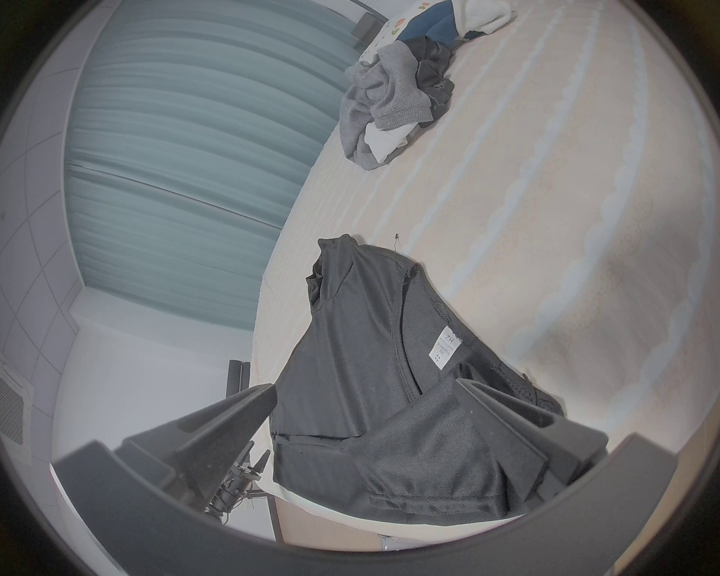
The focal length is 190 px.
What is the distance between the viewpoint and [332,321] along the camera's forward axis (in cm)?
31.9

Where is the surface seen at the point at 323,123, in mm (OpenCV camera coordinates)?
(-260, -1181, 1123)

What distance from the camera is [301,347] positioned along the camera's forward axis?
403 millimetres

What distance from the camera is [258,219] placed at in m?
1.491

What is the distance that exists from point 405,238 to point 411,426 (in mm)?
202

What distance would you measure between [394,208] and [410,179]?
48mm

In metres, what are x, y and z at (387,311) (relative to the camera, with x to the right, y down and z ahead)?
(0.033, 0.027, 0.221)

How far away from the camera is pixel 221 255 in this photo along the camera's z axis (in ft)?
5.301

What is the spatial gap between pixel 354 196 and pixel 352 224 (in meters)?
0.074

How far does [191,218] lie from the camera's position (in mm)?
1268

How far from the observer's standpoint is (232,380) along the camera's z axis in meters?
1.891

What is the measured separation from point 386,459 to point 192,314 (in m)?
2.780

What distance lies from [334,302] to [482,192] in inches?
10.39

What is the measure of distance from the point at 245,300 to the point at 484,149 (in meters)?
2.496

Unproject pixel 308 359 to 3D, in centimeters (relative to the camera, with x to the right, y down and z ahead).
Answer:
(-10.0, 13.9, 36.1)

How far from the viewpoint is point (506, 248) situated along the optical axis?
0.129 metres

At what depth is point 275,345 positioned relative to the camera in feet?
2.031

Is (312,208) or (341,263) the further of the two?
(312,208)

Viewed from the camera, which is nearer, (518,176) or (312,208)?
(518,176)

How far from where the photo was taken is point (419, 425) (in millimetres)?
140

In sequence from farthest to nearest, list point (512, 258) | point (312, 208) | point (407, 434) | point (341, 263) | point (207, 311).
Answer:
point (207, 311), point (312, 208), point (341, 263), point (407, 434), point (512, 258)

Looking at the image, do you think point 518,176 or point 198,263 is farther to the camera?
point 198,263

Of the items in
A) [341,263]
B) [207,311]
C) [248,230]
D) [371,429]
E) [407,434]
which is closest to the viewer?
[407,434]
